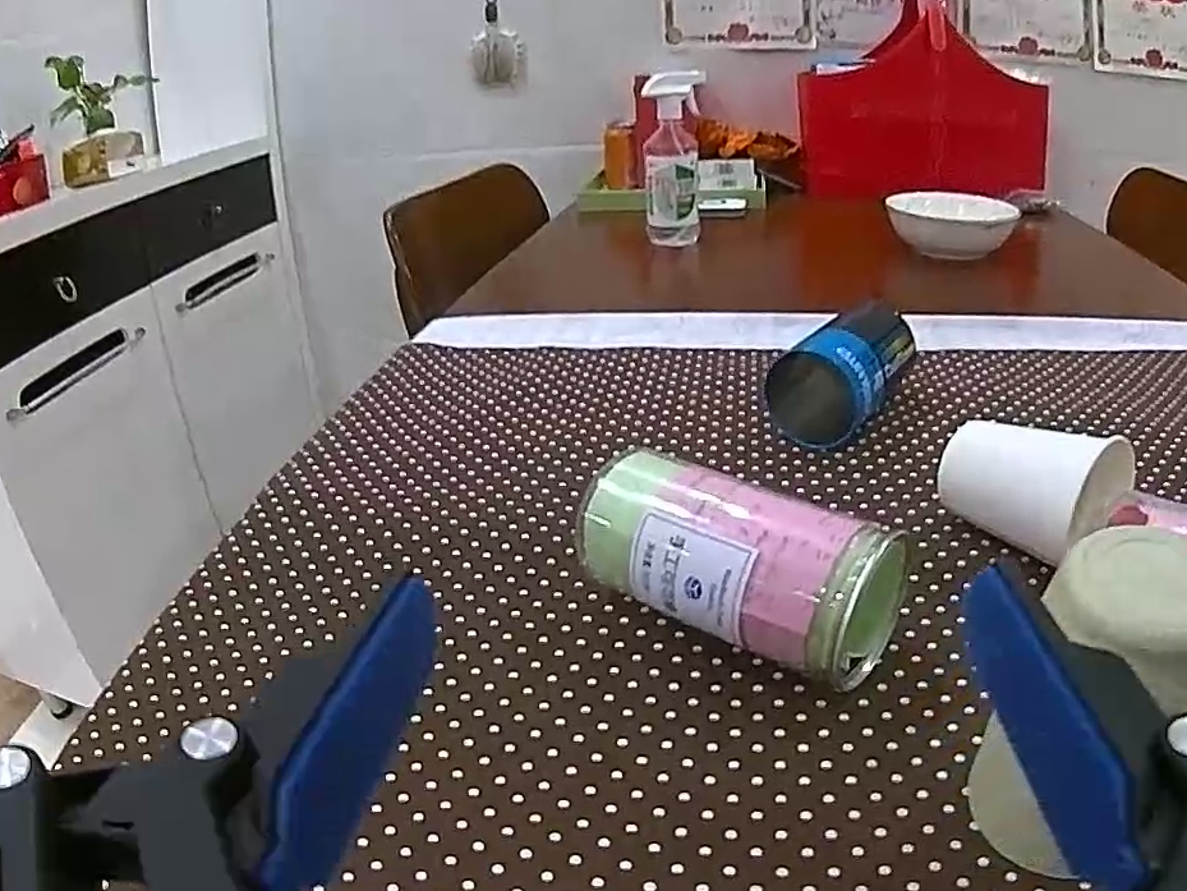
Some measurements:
Prompt: Planning a pinch grasp on the blue can: how wide is it (meters)? Format: JSON
Response: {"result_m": 0.063}

Prompt: nearer the camera? the white cup @ (1041, 490) or the blue can
Format: JSON
Response: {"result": "white cup"}

Prompt: Compute the norm of the vector from the blue can @ (834, 380) to the white cup @ (1041, 490). Measure in meters. Format: JSON
Response: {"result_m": 0.160}

